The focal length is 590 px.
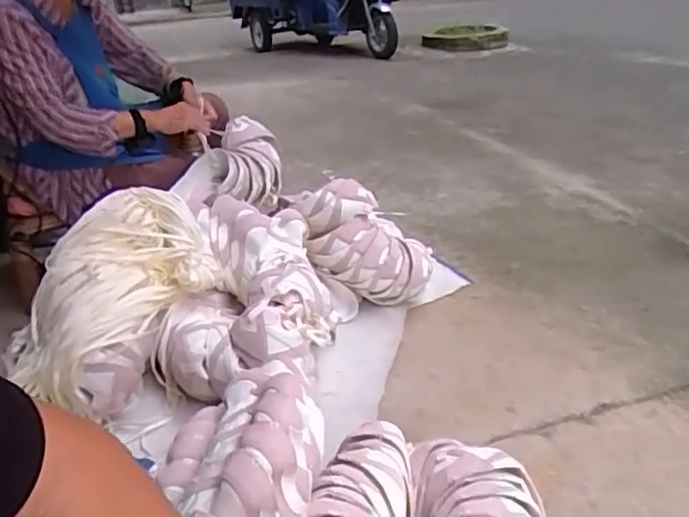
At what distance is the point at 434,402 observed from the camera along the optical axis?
3.706ft

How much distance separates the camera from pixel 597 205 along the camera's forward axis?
2.017 metres

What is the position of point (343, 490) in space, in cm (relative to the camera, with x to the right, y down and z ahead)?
(-0.1, 29.8, 77.4)

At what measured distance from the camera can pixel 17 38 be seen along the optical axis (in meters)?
1.227

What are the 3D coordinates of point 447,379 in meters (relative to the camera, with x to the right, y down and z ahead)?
(0.204, 0.239, 1.174)

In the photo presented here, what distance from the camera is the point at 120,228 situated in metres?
1.142

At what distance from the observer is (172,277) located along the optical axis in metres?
1.157

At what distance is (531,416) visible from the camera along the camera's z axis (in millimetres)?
1090

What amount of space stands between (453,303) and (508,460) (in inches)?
26.63

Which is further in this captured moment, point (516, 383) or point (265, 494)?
point (516, 383)

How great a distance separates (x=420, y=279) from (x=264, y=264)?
0.365m

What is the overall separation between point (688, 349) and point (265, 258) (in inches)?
36.27

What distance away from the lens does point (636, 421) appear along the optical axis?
1.075 metres

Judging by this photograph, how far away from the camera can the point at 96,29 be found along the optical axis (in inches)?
59.28

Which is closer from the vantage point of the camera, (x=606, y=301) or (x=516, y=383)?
(x=516, y=383)

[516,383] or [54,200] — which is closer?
[516,383]

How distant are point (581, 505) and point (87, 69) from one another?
1427 millimetres

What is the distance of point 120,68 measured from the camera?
1606 mm

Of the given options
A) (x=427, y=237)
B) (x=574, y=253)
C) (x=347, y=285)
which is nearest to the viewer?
(x=347, y=285)

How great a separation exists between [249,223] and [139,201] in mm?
222

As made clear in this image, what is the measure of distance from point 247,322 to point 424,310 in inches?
20.68

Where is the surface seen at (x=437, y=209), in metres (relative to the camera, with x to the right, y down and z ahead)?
(0.319, -0.169, 2.024)

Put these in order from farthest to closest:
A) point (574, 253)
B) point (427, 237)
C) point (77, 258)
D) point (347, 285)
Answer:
point (427, 237), point (574, 253), point (347, 285), point (77, 258)
